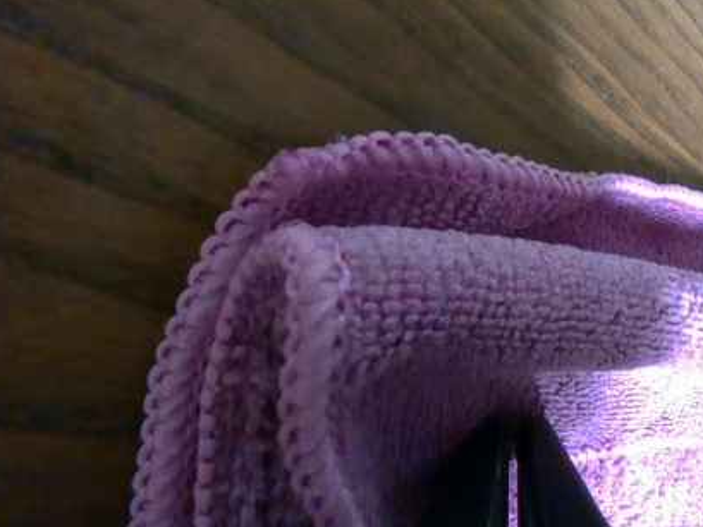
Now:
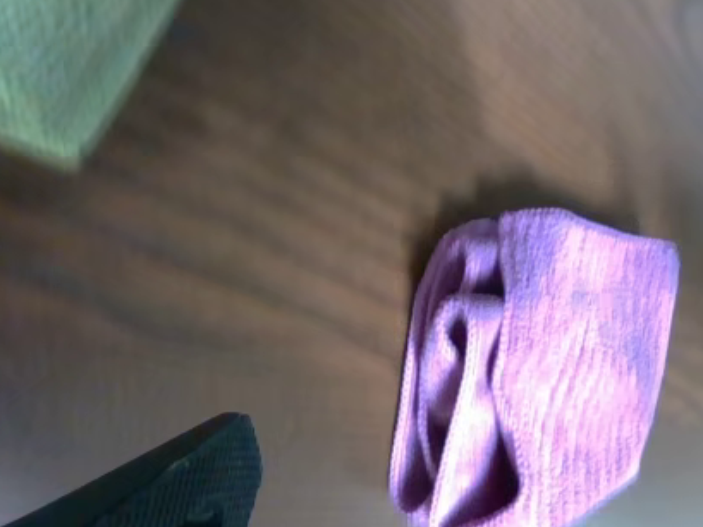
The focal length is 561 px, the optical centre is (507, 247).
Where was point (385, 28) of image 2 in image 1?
out of view
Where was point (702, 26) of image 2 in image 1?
out of view
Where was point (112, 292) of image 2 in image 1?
out of view
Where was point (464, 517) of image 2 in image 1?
out of view
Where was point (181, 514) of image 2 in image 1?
on the gripper
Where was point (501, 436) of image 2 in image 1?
out of view
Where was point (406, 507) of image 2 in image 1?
out of view
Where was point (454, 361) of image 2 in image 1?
out of view
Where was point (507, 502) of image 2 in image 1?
out of view
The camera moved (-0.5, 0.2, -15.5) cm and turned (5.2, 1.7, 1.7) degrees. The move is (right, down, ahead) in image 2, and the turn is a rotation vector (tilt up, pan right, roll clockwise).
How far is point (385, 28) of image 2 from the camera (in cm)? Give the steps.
Same point in image 1: out of view, so can't triangulate
Depth by eye: about 19.5 cm
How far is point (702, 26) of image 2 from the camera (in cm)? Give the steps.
Same point in image 1: out of view, so can't triangulate
Depth by eye: about 36.4 cm
